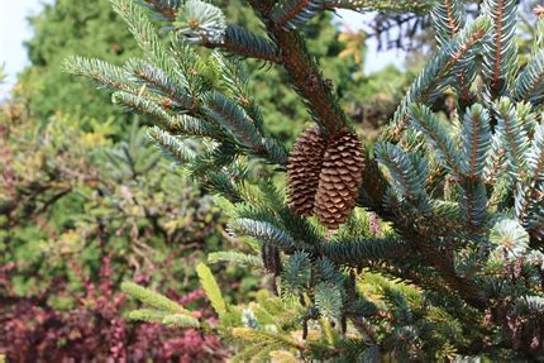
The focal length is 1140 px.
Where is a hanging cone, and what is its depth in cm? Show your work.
Pixel: (339, 178)
Edge pixels: (328, 228), (349, 132)
Apparent span = sqrt((349 - 328)^2 + (228 - 132)^2) = 98 px
Physical span: about 9.7 cm
Depth = focal length * physical span / apparent span = 1140 * 9.7 / 98 = 112.8 cm
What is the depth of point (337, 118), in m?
1.102
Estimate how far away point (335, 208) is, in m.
1.147
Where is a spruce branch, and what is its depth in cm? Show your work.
Pixel: (439, 72)
Edge pixels: (391, 128), (485, 18)
Apparent span = sqrt((485 - 391)^2 + (128 - 18)^2) = 145 px
Physical span: about 14.7 cm
Depth = focal length * physical span / apparent span = 1140 * 14.7 / 145 = 115.6 cm
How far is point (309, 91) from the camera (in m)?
1.054
